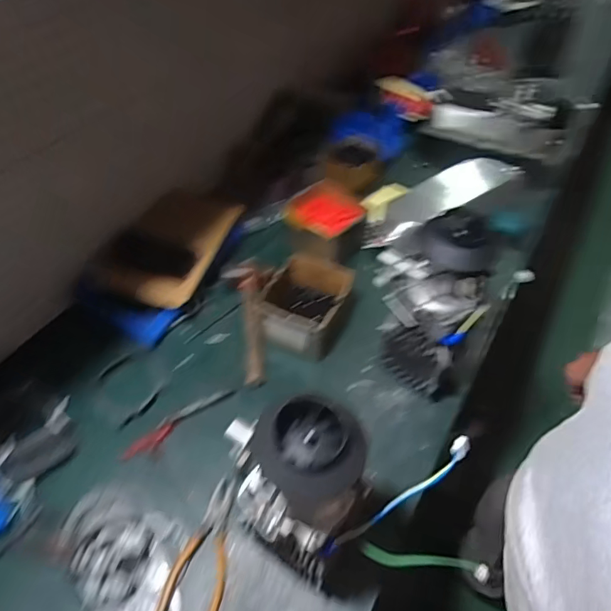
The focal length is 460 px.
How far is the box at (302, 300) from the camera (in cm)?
87.4
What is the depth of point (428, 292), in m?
0.66
